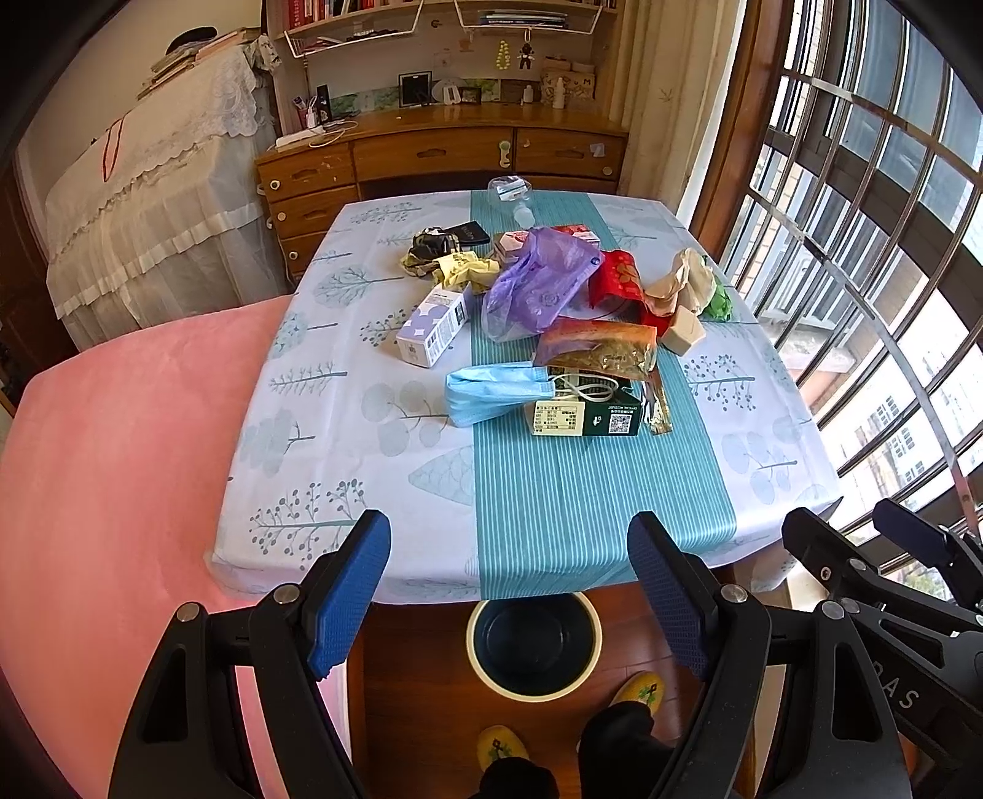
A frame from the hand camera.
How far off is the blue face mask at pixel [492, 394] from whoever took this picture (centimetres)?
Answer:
27.6
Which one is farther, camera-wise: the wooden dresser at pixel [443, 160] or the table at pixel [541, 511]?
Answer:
wooden dresser
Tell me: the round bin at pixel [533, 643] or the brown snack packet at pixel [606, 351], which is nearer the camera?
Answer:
brown snack packet
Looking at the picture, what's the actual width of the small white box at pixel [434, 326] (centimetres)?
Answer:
5.0
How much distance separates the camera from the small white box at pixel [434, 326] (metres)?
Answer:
0.346
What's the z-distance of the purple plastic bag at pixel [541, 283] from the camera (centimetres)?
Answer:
36.6
